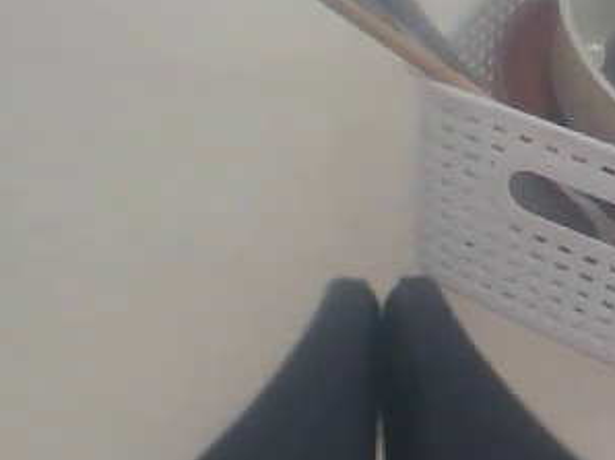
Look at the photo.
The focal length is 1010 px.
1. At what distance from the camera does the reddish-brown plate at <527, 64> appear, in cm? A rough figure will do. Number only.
37
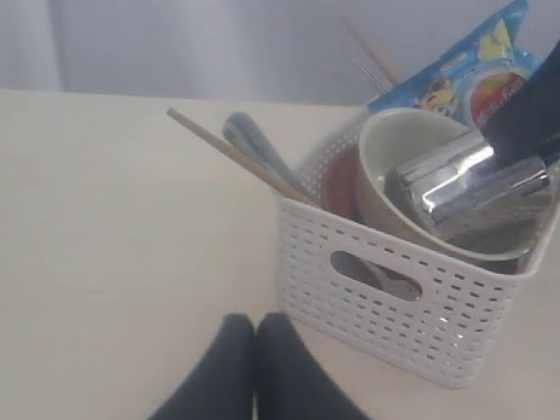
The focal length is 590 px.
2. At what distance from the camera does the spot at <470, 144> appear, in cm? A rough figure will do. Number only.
35
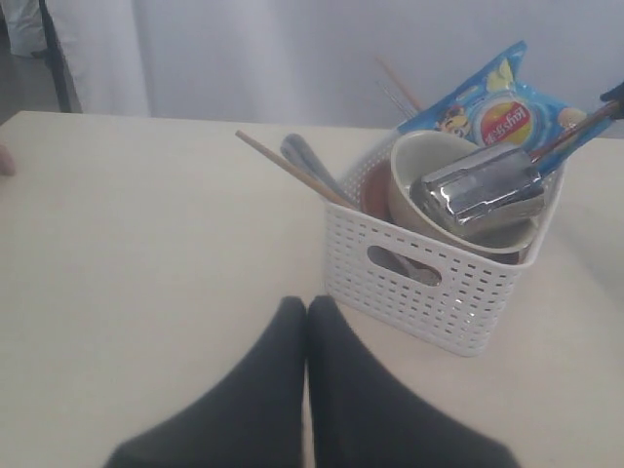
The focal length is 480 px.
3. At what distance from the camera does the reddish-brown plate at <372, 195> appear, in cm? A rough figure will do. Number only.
38
